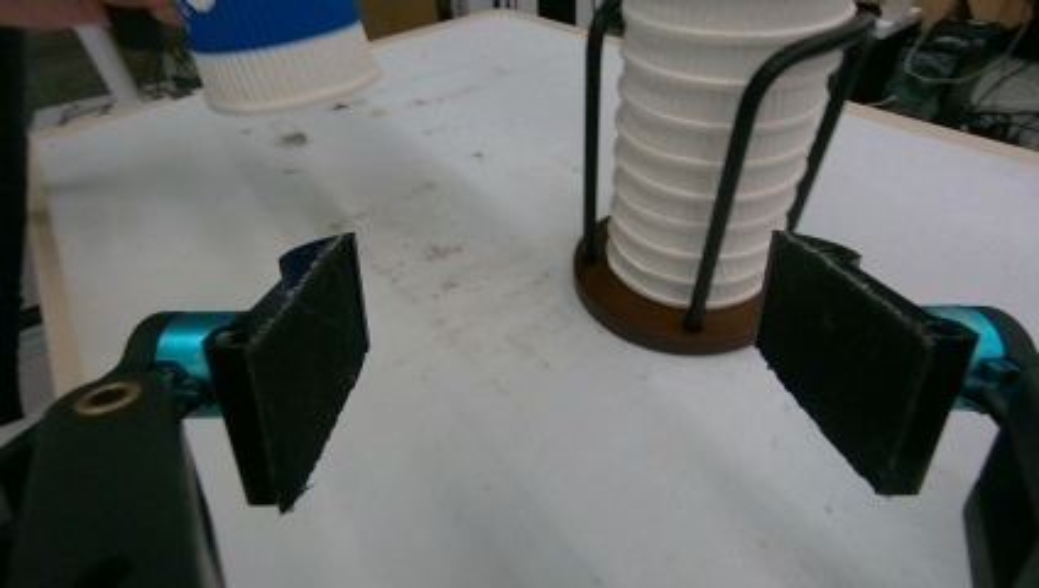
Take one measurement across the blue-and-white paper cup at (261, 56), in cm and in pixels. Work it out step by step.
True span ≈ 6.8 cm
Edge pixels: (194, 56), (371, 56)
Span in the image = 371 − 194 = 177 px
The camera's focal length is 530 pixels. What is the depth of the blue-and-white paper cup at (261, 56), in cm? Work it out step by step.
Depth = focal length × true span ÷ span in the image = 530 × 6.8 ÷ 177 = 20.4 cm
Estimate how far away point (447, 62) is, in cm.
54.3
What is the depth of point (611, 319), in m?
0.241
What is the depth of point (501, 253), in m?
0.296
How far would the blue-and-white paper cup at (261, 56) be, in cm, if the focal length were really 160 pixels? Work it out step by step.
Depth = focal length × true span ÷ span in the image = 160 × 6.8 ÷ 177 = 6.1 cm
